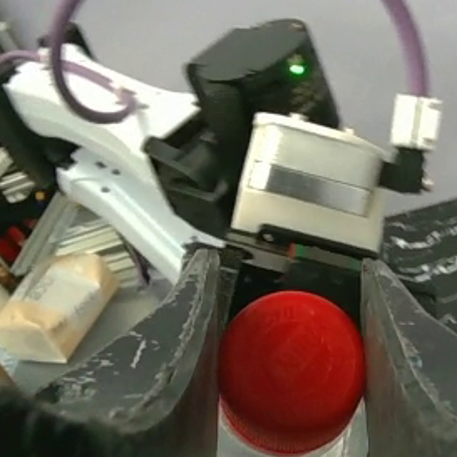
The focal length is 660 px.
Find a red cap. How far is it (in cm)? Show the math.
Pixel: (290, 365)
Opposite edges: (292, 292), (292, 454)
Apparent size = 454 − 292 = 162 px
True size ≈ 3.0 cm
Distance = focal length × true size / apparent size = 660 × 3.0 / 162 = 12.2 cm
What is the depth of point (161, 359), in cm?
8.8
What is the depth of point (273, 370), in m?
0.122
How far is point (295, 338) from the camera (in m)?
0.125
